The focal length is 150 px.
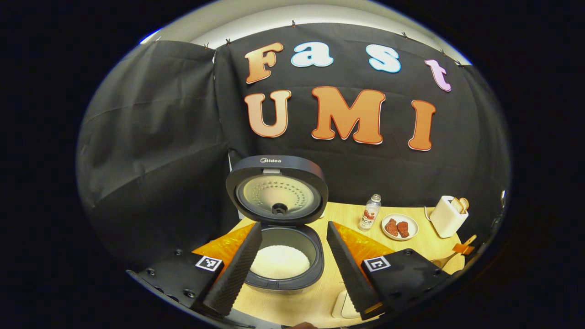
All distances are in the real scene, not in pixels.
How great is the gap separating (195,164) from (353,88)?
1.000 m

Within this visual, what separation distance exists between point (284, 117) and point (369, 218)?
719mm

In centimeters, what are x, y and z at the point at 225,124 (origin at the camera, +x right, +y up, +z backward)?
(-50.5, 36.9, -97.8)

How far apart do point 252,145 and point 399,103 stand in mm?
964

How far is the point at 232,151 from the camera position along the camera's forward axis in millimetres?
1076

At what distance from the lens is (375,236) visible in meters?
0.486

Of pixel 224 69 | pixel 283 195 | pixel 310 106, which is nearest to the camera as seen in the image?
pixel 283 195

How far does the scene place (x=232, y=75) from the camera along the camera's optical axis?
0.831 m

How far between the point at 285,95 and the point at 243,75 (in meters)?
0.411

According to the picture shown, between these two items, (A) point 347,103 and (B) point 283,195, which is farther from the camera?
(A) point 347,103

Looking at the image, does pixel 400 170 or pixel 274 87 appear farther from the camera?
pixel 274 87

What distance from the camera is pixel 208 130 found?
0.856 m

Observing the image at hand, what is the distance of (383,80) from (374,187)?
632mm

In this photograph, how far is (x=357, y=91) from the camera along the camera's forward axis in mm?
552

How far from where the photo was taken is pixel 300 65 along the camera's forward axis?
2.000ft

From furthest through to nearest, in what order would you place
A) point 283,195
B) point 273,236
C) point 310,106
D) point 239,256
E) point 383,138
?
point 310,106 → point 383,138 → point 273,236 → point 283,195 → point 239,256

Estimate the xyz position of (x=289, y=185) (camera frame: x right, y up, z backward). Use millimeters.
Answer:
(-6, -44, -307)

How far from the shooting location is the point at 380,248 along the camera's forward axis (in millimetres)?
80

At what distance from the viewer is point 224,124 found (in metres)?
0.979

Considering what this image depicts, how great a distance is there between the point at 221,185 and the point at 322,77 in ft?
3.509

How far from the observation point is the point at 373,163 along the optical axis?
2.150ft

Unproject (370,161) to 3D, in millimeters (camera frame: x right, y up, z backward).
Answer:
(392, 34, -656)

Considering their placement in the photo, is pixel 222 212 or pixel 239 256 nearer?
pixel 239 256
